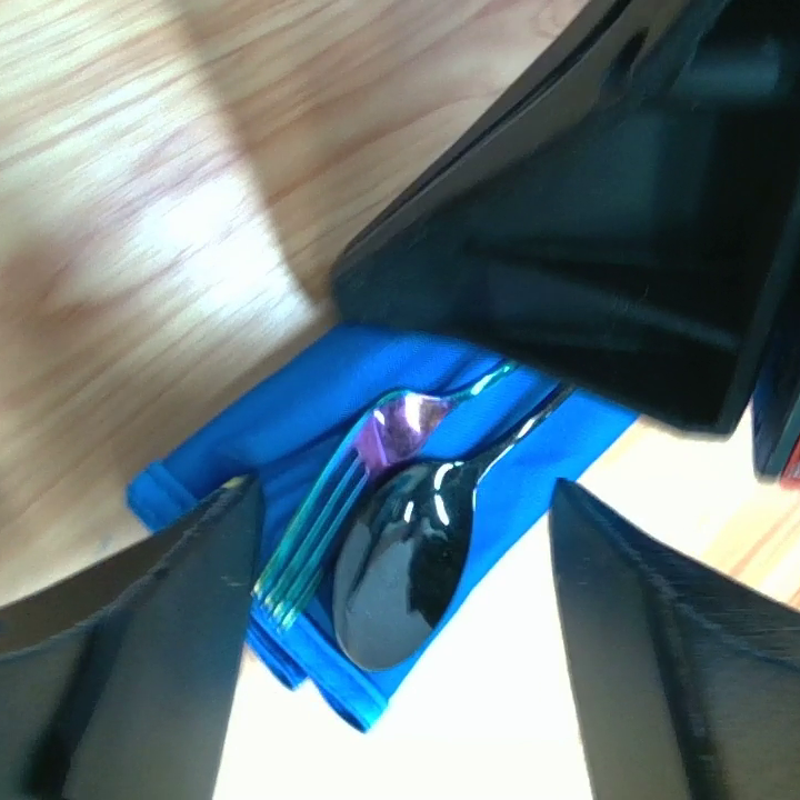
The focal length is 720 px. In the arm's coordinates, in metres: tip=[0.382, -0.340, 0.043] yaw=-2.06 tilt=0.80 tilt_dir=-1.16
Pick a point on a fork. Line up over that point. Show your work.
Fork: pixel (391, 431)
Where the gripper would land: (380, 483)
Offset right in the picture ≈ 0.006 m
Offset up in the picture ≈ 0.010 m
Picture right, in the arm's axes = (cos(yaw), sin(yaw)) = (cos(-2.06), sin(-2.06)) = (-0.470, -0.883)
Picture up, in the arm's axes = (-sin(yaw), cos(yaw)) = (0.883, -0.470)
Move = offset right × picture right + offset up × picture up = 0.006 × (-0.470, -0.883) + 0.010 × (0.883, -0.470) = (0.006, -0.010) m
New position = tip + move = (0.382, -0.340) + (0.006, -0.010) = (0.388, -0.350) m
Length of the move = √(0.006² + (-0.010)²) = 0.012 m
Lined up before the move (within 0.02 m)? 0.012 < 0.02, so yes
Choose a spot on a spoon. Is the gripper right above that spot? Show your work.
Spoon: pixel (401, 559)
Where the gripper would land: (380, 483)
Offset right in the picture ≈ 0.003 m
Offset up in the picture ≈ -0.016 m
Picture right, in the arm's axes = (cos(yaw), sin(yaw)) = (cos(-2.06), sin(-2.06)) = (-0.470, -0.883)
Picture up, in the arm's axes = (-sin(yaw), cos(yaw)) = (0.883, -0.470)
Move = offset right × picture right + offset up × picture up = 0.003 × (-0.470, -0.883) + (-0.016) × (0.883, -0.470) = (-0.016, 0.005) m
New position = tip + move = (0.382, -0.340) + (-0.016, 0.005) = (0.366, -0.335) m
Length of the move = √((-0.016)² + 0.005²) = 0.017 m
Lined up (within 0.02 m)? 0.017 < 0.02, so yes
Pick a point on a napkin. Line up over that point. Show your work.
Napkin: pixel (272, 437)
Where the gripper would land: (380, 483)
Offset right in the picture ≈ -0.020 m
Offset up in the picture ≈ 0.012 m
Picture right, in the arm's axes = (cos(yaw), sin(yaw)) = (cos(-2.06), sin(-2.06)) = (-0.470, -0.883)
Picture up, in the arm's axes = (-sin(yaw), cos(yaw)) = (0.883, -0.470)
Move = offset right × picture right + offset up × picture up = -0.020 × (-0.470, -0.883) + 0.012 × (0.883, -0.470) = (0.020, 0.012) m
New position = tip + move = (0.382, -0.340) + (0.020, 0.012) = (0.402, -0.328) m
Length of the move = √(0.020² + 0.012²) = 0.023 m
Lined up before the move (within 0.02 m)? 0.023 ≥ 0.02, so no
